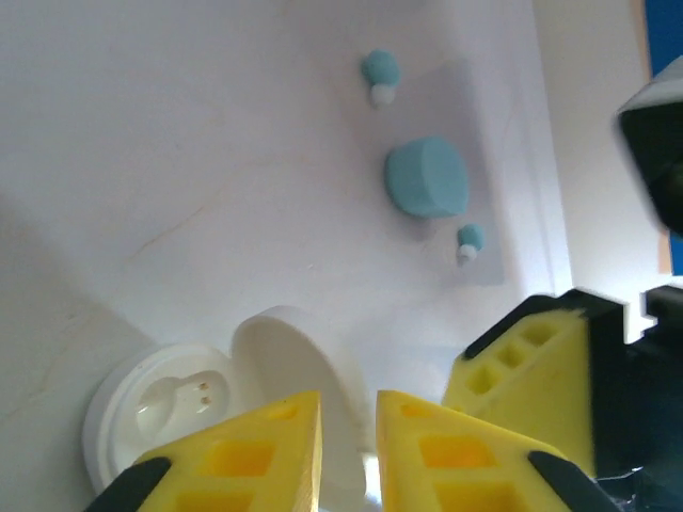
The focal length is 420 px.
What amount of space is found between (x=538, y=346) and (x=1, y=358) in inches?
5.54

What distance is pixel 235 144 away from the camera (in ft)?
0.480

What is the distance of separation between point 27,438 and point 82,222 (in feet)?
0.167

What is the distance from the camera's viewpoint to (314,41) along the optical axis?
18.7 cm

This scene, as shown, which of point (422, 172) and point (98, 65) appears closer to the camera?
point (98, 65)

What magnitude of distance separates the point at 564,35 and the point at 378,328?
65.9 centimetres

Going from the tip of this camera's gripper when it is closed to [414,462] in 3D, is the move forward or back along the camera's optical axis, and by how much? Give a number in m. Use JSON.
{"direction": "back", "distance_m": 0.032}

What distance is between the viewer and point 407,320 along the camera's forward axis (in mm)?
229

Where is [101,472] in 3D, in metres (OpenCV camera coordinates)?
(-0.057, 0.052, 0.099)

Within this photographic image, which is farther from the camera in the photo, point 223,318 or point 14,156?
point 223,318

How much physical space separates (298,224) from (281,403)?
9.5 centimetres

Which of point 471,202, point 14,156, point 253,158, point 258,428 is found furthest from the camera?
point 471,202

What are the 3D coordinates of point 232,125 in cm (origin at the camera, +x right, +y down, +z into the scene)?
(-3.8, -4.5, 14.6)

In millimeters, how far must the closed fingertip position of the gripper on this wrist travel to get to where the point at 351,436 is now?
12

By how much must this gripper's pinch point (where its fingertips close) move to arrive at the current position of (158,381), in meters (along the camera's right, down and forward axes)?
(-0.052, 0.000, 0.021)

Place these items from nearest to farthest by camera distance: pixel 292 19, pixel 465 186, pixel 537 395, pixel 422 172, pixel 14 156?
pixel 14 156
pixel 537 395
pixel 292 19
pixel 422 172
pixel 465 186

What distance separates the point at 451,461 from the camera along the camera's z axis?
7.2cm

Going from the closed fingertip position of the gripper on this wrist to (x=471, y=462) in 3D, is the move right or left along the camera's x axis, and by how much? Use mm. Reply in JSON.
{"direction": "right", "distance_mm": 20}

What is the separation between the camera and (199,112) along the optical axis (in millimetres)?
136

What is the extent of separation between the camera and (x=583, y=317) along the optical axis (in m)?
0.126

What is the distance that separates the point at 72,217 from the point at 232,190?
0.168ft

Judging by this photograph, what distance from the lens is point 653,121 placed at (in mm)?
95

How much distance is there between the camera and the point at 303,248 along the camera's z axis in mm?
169

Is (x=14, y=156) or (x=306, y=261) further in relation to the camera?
(x=306, y=261)

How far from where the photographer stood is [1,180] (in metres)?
0.093

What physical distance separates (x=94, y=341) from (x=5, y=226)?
0.109 feet

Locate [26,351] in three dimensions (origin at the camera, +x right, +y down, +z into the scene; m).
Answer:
(-0.071, 0.022, 0.093)
